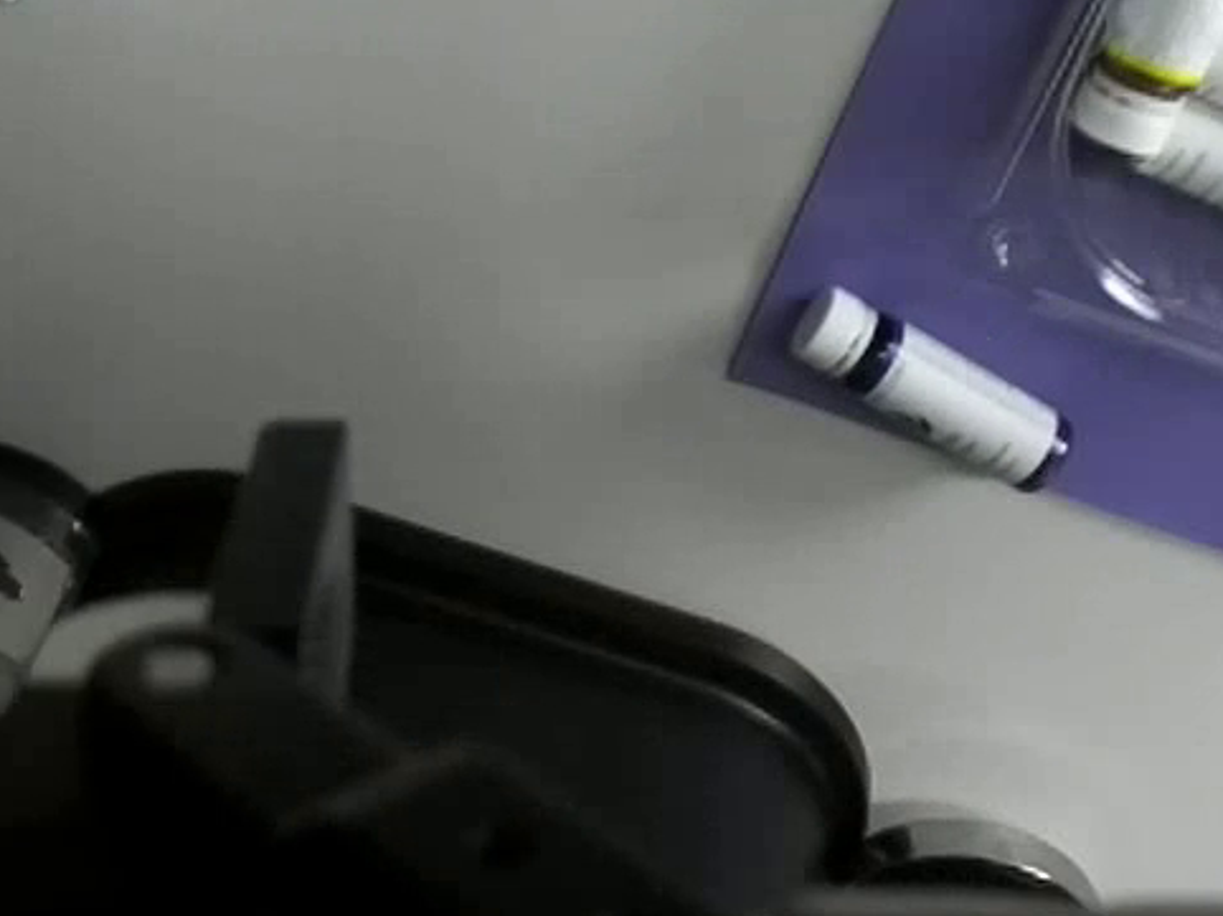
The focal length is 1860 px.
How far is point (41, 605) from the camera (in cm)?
55.8
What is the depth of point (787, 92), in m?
0.481
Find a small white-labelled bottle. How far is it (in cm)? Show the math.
Location: (935, 397)
Edges: (799, 319), (1057, 467)
Size in pixels = sqrt((1057 - 799)**2 + (467 - 319)**2) = 297 px
Physical size ~ 8.1 cm
Distance = focal length * physical size / size in pixels = 1860 * 8.1 / 297 = 50.7 cm
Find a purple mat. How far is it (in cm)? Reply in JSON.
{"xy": [904, 153], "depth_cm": 48.3}
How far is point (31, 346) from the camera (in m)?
0.570
